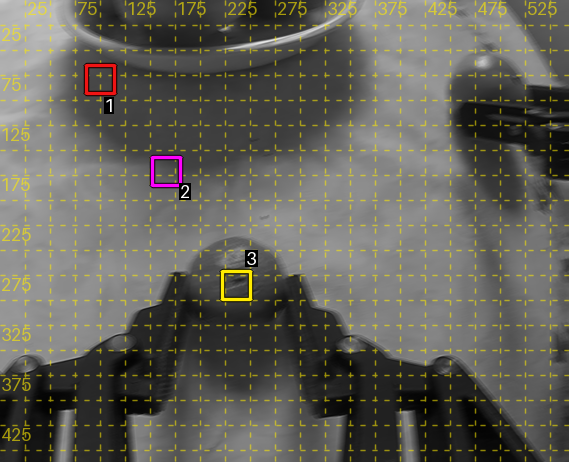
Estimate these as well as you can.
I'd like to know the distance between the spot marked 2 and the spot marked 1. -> 0.079 m
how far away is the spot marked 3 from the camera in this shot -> 0.102 m
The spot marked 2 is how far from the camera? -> 0.141 m
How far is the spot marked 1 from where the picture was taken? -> 0.152 m
